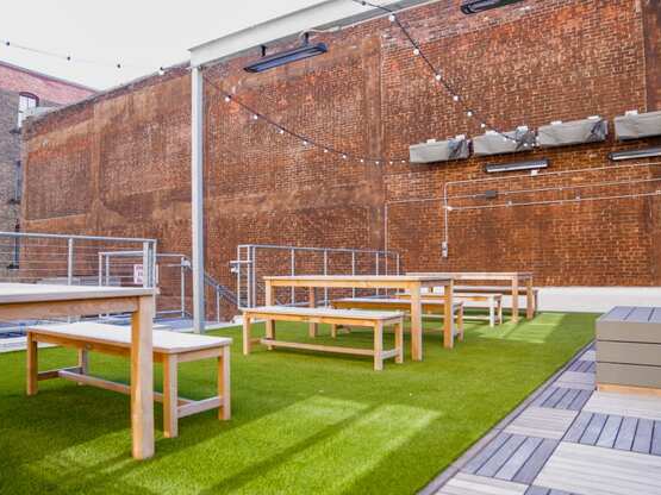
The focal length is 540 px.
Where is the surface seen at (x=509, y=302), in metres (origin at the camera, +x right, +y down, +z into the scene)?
(2.80, 0.87, 8.39)

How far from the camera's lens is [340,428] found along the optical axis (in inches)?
95.7

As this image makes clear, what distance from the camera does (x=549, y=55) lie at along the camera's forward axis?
8.13 m

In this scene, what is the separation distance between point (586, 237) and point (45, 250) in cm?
1517

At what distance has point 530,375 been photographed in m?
3.56

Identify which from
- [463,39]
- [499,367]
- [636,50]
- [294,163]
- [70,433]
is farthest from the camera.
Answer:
[294,163]

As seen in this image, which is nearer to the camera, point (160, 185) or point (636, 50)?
point (636, 50)

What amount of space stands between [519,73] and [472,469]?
7.70m

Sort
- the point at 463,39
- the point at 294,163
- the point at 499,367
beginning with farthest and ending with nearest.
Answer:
1. the point at 294,163
2. the point at 463,39
3. the point at 499,367

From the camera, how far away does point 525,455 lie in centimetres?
210

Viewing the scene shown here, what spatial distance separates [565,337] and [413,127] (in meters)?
5.09

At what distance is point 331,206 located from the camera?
10345 millimetres

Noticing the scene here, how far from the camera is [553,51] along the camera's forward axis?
26.6 ft

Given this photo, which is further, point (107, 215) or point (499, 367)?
point (107, 215)

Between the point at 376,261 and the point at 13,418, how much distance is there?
663 cm

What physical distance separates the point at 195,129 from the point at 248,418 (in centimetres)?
441

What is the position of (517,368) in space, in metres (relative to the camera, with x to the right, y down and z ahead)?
(1.33, 0.86, 3.80)

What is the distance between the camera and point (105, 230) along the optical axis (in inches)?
589

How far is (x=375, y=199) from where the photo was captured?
9.75 metres

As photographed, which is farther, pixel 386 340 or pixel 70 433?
pixel 386 340

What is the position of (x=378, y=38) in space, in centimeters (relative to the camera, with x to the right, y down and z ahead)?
(88, -384, 991)

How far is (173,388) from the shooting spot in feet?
7.72

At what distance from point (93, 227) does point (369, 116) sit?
9.38 m
